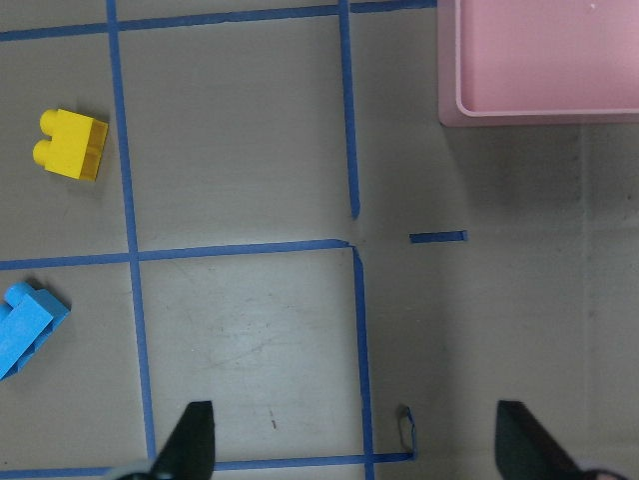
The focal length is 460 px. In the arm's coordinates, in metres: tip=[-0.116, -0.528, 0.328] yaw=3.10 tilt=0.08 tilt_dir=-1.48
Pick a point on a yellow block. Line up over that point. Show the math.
Yellow block: pixel (72, 154)
Going straight down, the gripper lands at: (340, 286)
Gap right in the image ≈ -0.263 m
Gap up in the image ≈ 0.141 m
Image right, in the arm's axes = (cos(yaw), sin(yaw)) = (cos(3.10), sin(3.10)) = (-0.999, 0.042)
Image up, in the arm's axes = (-sin(yaw), cos(yaw)) = (-0.042, -0.999)
Move = gap right × image right + gap up × image up = -0.263 × (-0.999, 0.042) + 0.141 × (-0.042, -0.999) = (0.257, -0.152) m
New position = tip + move = (-0.116, -0.528) + (0.257, -0.152) = (0.141, -0.680) m
Distance to move = √(0.257² + (-0.152)²) = 0.299 m
Lined up before the move (within 0.02 m)? 0.299 ≥ 0.02, so no
